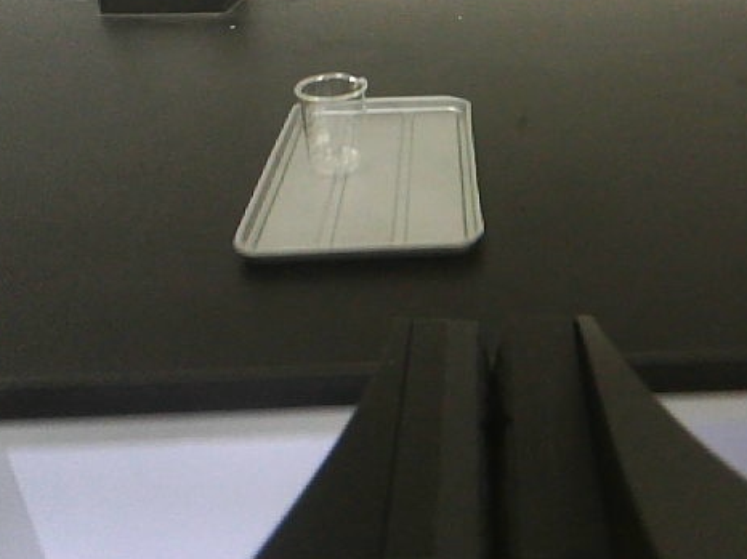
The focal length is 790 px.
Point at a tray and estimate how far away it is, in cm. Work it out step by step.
Location: (409, 199)
Opposite edges: (258, 180), (475, 173)
Span in the image = √((475 - 258)² + (180 - 173)²) = 217 px
Physical span ≈ 14.8 cm
Depth = focal length × physical span / span in the image = 790 × 14.8 / 217 = 53.9 cm
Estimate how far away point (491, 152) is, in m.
0.603
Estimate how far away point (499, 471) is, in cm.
8.6
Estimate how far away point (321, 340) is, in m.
0.405
